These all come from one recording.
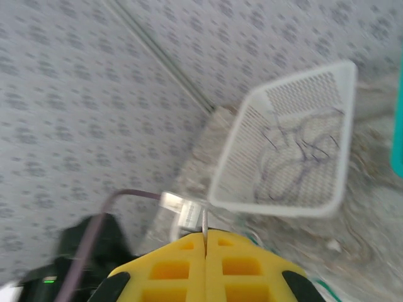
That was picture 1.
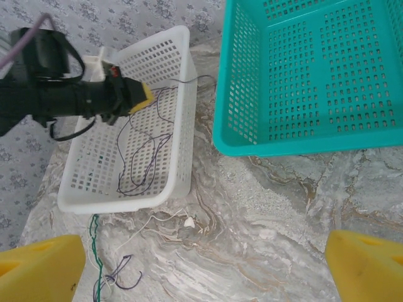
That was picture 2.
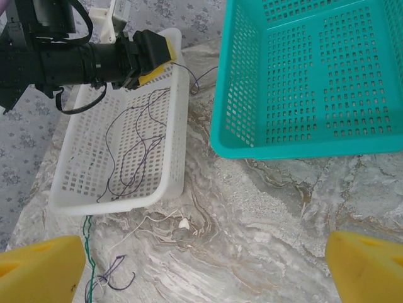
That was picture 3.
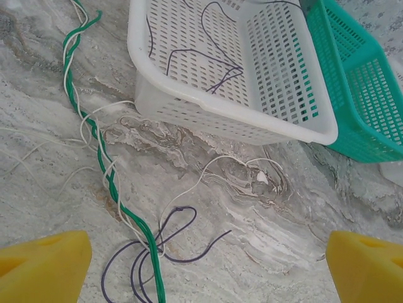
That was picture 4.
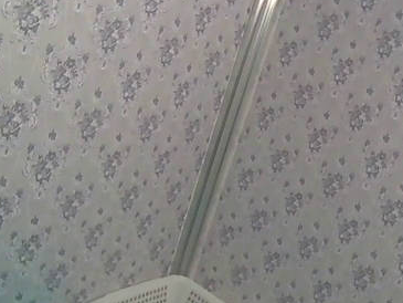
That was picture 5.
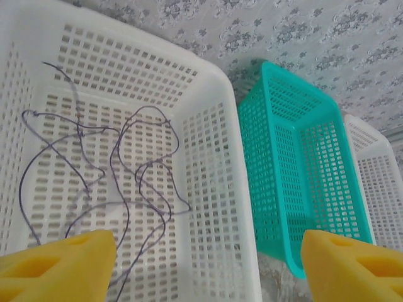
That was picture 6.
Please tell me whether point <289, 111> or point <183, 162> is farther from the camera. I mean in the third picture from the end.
point <289, 111>
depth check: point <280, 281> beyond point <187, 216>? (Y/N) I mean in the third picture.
N
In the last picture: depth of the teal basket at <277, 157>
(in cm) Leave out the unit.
36
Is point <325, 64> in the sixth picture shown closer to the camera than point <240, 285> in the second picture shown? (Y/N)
N
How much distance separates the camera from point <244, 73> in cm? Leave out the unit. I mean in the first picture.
78
